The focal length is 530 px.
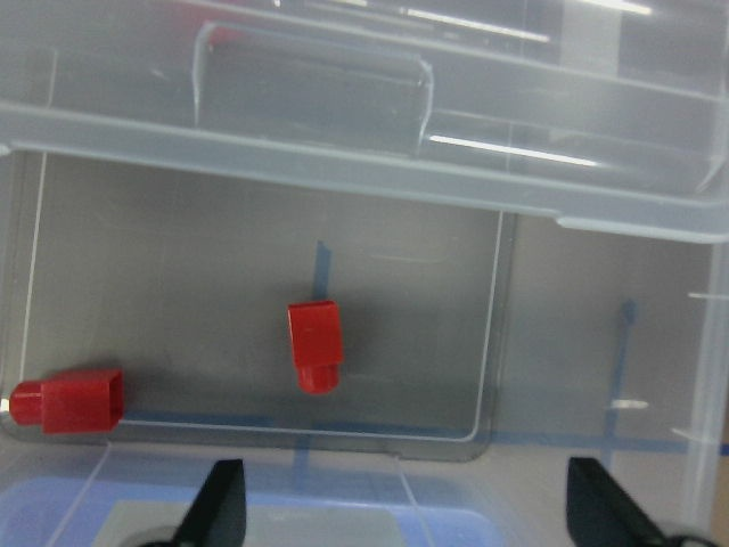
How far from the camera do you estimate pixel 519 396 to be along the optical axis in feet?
1.286

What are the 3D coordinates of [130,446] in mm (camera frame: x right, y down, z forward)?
(-154, 112, 340)

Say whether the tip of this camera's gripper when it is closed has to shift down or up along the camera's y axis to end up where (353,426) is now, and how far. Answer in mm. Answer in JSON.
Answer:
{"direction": "down", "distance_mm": 49}

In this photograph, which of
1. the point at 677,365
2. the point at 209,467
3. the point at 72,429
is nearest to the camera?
the point at 72,429

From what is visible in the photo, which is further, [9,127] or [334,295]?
[334,295]

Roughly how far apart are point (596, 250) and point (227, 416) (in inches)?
11.57

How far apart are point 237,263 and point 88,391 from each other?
116 millimetres

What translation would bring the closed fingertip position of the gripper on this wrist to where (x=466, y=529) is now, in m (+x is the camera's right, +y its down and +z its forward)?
(0.044, 0.089, 0.143)

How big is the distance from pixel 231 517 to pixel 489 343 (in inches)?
11.13

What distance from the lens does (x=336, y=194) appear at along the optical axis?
1.188 ft

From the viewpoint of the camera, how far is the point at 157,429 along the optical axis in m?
0.344

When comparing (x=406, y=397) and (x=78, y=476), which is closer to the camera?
(x=78, y=476)

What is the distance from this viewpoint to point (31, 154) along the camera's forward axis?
32.7 centimetres

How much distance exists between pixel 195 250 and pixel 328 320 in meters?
0.101

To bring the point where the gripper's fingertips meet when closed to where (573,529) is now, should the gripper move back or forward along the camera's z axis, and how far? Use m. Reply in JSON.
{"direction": "back", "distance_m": 0.019}

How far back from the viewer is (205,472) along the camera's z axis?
0.327m

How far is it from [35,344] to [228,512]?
0.268m

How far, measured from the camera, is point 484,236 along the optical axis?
1.256ft

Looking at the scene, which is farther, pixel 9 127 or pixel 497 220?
pixel 497 220

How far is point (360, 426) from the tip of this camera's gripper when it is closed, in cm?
21.6

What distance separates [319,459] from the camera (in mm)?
358

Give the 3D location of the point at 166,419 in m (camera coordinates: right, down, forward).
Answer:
(-0.133, 0.096, 0.345)

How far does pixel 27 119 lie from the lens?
18.4 cm

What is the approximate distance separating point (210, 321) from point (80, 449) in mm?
112

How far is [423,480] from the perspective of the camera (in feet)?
1.172

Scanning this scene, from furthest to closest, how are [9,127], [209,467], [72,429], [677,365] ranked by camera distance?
[677,365]
[209,467]
[72,429]
[9,127]

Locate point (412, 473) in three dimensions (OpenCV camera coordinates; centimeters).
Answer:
(3.0, 13.8, 36.3)
